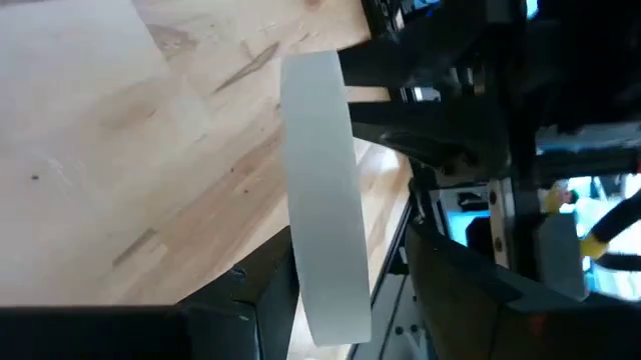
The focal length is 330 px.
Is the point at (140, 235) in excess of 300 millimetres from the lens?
no
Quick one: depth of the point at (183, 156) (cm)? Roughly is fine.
21
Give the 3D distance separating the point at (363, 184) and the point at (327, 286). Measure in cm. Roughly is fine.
34
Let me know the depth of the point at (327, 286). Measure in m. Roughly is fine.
0.08
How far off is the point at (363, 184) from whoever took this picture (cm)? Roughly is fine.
41
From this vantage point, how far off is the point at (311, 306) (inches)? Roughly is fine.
3
